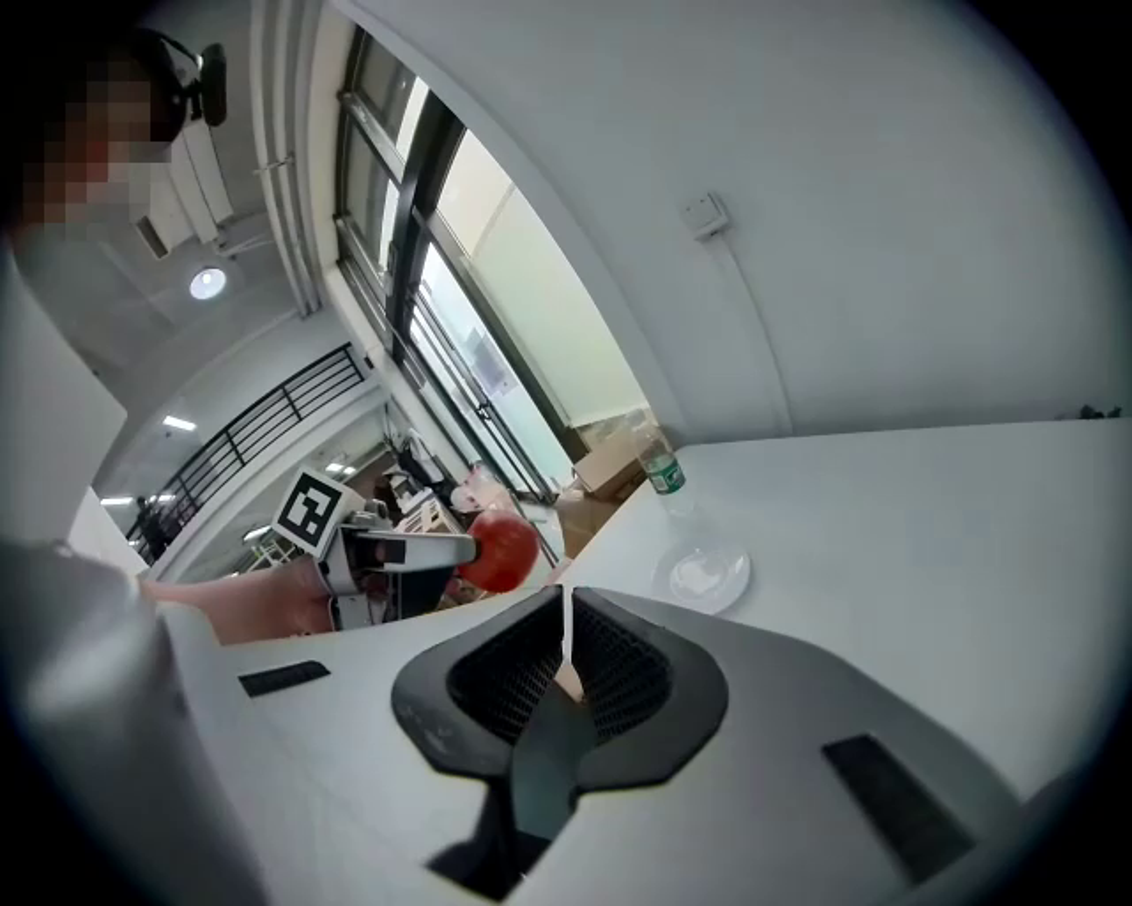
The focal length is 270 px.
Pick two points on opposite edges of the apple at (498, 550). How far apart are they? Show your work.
Actual span ≈ 5.6 cm
Opposite edges: (477, 545), (537, 561)
Span in pixels = √((537 − 477)² + (561 − 545)²) = 62 px
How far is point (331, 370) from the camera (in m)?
3.14
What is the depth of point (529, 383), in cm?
153.1
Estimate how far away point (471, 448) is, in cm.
307.4
